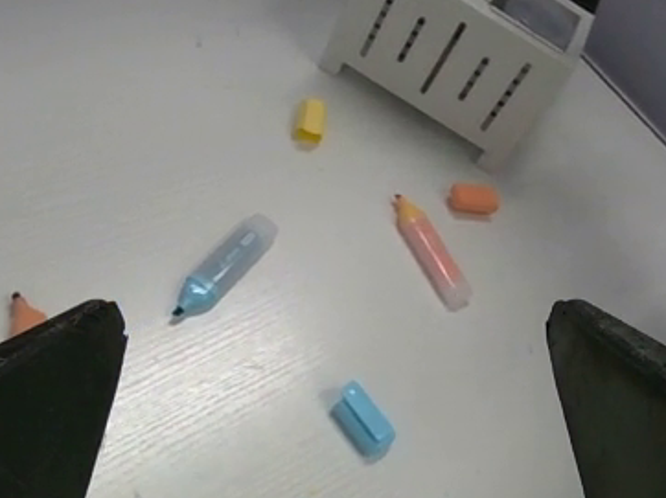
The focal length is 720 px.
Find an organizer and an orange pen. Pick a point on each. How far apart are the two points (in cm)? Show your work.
Organizer: pixel (433, 39), depth ≈ 59.2 cm
Orange pen: pixel (416, 228), depth ≈ 56.6 cm
Difference across the image ≈ 15.7 cm
Depth difference = 59.2 − 56.6 = 2.6 cm
Distance = √(difference across the image² + depth difference²) = √(15.7² + 2.6²) = 15.9 cm
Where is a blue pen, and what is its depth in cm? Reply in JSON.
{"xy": [252, 237], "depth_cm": 49.8}
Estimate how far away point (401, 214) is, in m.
0.574
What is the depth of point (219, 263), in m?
0.476
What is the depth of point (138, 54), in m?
0.575
